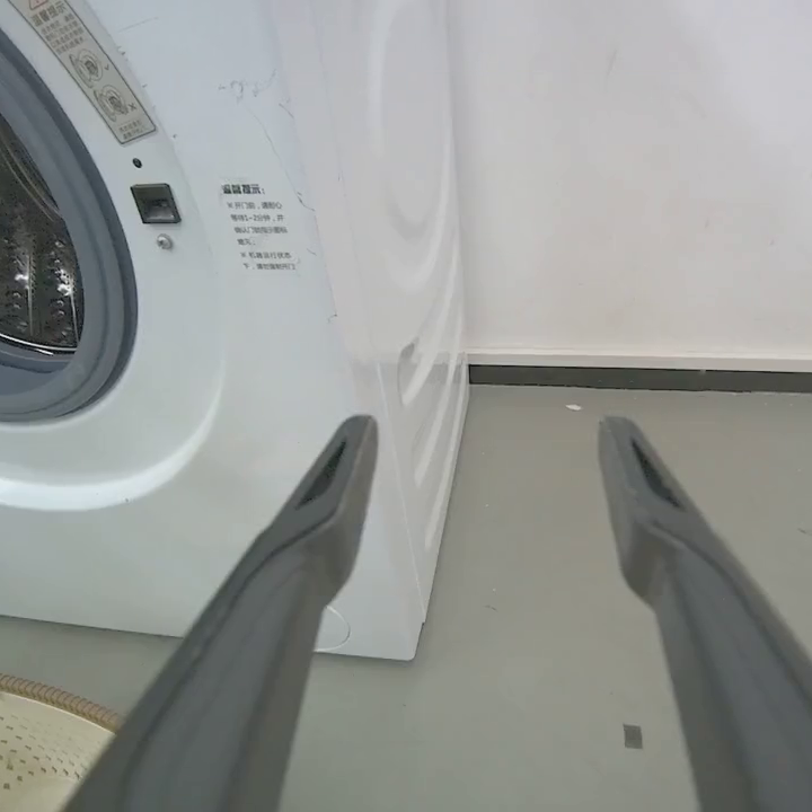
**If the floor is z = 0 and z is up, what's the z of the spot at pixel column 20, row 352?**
32.9 cm

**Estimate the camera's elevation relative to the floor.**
57.7 cm

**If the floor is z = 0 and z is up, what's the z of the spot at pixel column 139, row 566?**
16.1 cm

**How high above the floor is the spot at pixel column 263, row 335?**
40.9 cm

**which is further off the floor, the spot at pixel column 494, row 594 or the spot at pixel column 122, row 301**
the spot at pixel column 122, row 301

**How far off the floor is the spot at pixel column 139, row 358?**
37.6 cm

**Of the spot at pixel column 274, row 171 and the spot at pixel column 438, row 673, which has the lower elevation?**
the spot at pixel column 438, row 673

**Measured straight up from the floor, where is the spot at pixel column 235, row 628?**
51.5 cm

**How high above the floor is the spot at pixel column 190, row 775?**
51.7 cm

